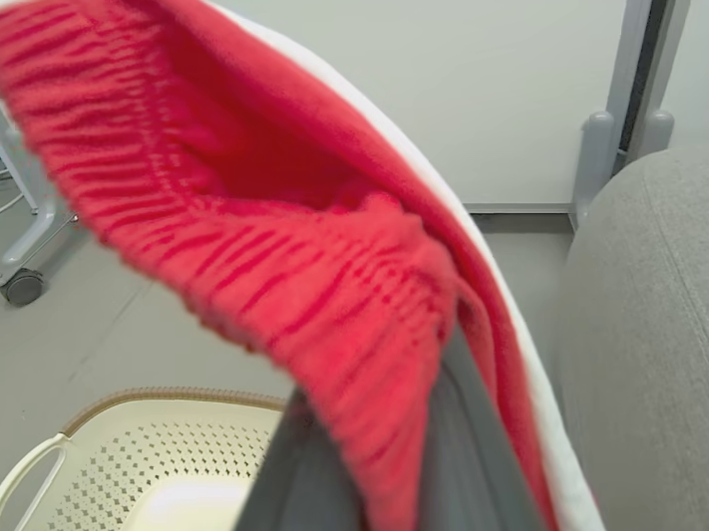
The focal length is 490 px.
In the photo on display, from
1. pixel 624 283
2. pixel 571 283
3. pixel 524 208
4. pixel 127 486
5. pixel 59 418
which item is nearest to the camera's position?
pixel 624 283

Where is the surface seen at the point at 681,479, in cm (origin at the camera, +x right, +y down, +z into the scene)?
(16.5, 10.9, 23.7)

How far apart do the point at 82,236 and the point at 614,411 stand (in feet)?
3.28

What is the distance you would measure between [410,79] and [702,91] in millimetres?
398

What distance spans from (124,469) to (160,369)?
20.3 centimetres

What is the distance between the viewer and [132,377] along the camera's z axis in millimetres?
730

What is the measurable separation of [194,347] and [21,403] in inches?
9.56

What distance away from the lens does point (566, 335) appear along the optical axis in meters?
0.47

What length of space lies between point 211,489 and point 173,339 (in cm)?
27.1

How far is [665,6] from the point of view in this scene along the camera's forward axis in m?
0.55

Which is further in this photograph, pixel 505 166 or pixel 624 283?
pixel 505 166

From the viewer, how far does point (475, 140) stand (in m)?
0.71

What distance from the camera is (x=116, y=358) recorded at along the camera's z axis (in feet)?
2.50

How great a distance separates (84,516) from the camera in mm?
513

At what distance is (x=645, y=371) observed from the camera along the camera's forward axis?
28.8cm

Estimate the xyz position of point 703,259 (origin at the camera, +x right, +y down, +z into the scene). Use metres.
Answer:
(0.222, -0.003, 0.292)

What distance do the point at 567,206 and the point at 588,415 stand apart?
0.48m

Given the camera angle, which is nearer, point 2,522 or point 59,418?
point 2,522

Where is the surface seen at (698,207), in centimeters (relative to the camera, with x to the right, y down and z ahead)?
(24.5, -4.1, 32.5)

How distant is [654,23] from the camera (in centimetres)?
56.2

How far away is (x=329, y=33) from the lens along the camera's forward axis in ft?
2.10

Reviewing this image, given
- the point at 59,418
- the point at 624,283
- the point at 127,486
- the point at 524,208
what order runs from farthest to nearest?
the point at 524,208
the point at 59,418
the point at 127,486
the point at 624,283
